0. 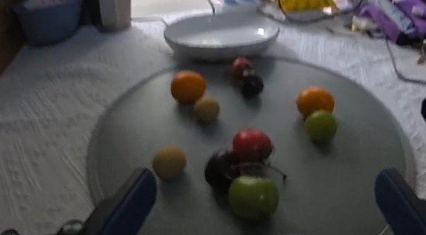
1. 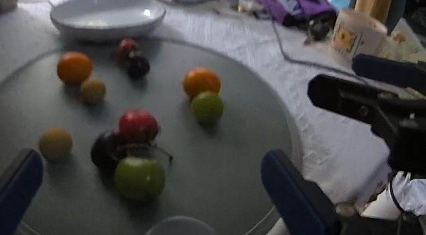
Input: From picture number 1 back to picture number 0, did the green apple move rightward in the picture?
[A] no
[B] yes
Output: [B] yes
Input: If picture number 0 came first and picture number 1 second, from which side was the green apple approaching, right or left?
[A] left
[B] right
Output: [B] right
